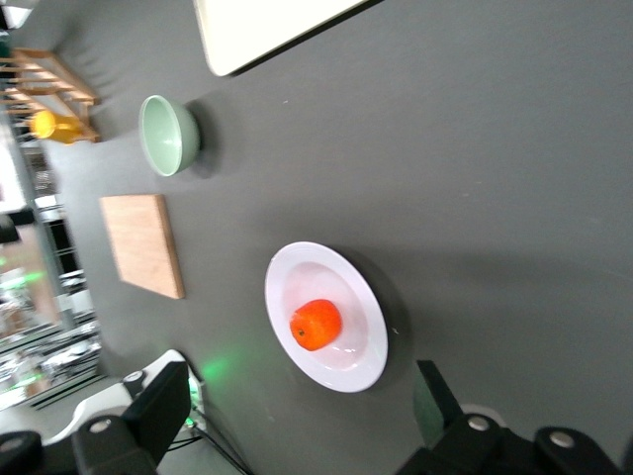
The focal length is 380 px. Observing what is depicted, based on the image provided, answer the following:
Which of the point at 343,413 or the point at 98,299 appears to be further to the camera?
the point at 98,299

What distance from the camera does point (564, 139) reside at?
1.046 feet

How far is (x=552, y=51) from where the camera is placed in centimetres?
30.9

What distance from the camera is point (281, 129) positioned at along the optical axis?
0.533 meters

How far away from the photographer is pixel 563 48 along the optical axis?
0.996 ft

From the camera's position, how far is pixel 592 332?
0.340 m

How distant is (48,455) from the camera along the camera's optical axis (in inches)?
3.93

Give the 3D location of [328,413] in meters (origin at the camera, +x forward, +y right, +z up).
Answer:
(0.623, 0.016, -0.284)

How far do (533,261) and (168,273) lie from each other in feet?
2.425

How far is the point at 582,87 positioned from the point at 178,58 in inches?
23.61

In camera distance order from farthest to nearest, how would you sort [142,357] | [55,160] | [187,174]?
1. [55,160]
2. [142,357]
3. [187,174]

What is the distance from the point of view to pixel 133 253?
38.13 inches

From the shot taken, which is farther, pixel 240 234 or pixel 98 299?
pixel 98 299

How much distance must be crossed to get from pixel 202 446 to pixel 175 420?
97.9cm

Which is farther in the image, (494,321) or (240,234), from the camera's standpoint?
(240,234)

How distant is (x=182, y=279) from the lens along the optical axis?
851 mm

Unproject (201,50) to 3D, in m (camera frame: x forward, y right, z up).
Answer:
(0.605, -0.188, 0.299)

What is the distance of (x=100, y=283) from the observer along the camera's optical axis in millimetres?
1250

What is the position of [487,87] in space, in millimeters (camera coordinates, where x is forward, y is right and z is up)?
(347, 153, 138)

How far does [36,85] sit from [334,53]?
37.04 inches

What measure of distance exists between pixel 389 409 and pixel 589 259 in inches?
12.85

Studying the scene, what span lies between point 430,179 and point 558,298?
16.6 centimetres

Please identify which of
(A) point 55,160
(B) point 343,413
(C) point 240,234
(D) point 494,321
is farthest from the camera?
(A) point 55,160
